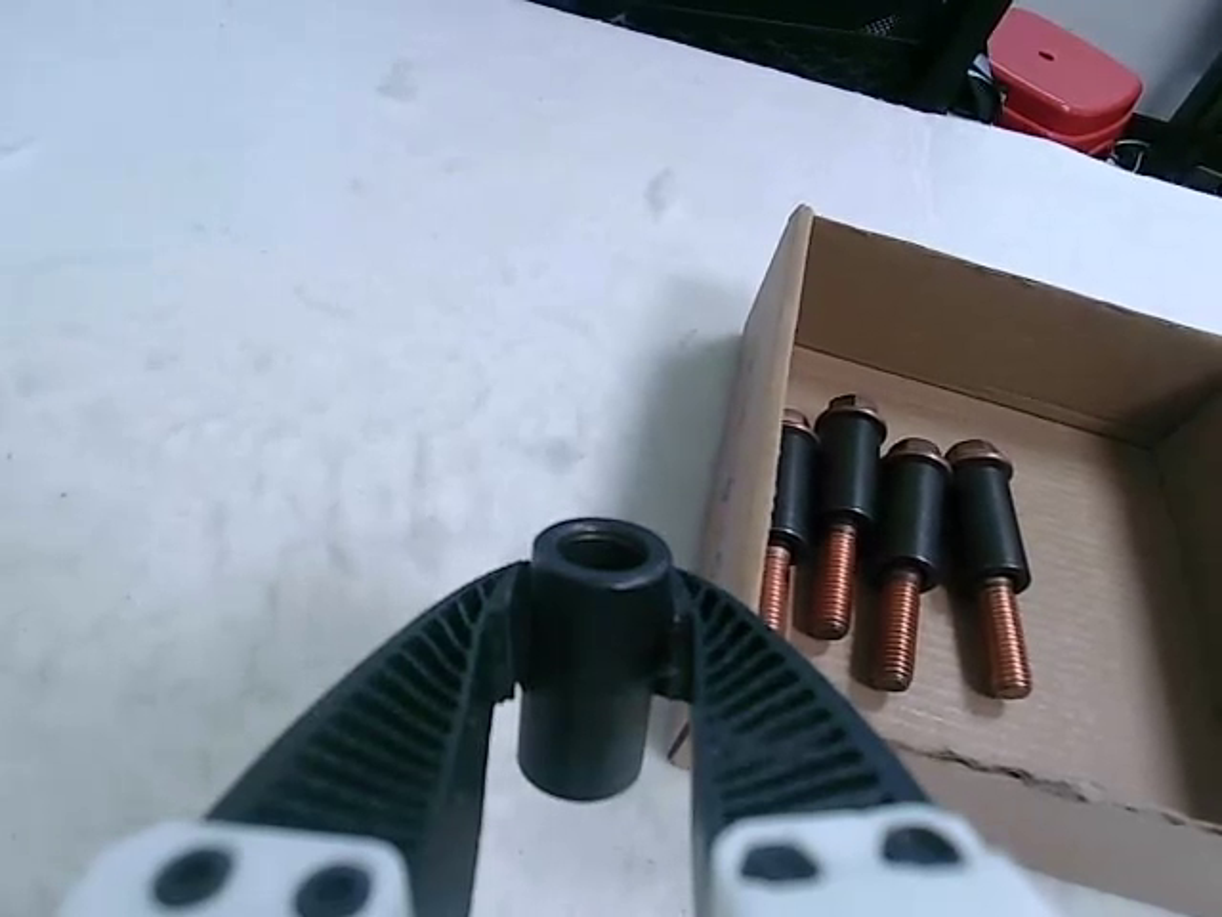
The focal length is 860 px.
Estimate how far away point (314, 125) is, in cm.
31.6
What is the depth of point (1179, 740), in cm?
22.3
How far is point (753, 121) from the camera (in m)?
0.38
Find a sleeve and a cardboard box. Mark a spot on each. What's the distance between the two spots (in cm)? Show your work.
Sleeve: at (598, 660), depth ≈ 12.6 cm
Cardboard box: at (993, 335), depth ≈ 26.9 cm
Difference across the image ≈ 13.6 cm
Depth difference = 26.9 - 12.6 = 14.3 cm
Straight-line distance = √(difference across the image² + depth difference²) = √(13.6² + 14.3²) = 19.7 cm
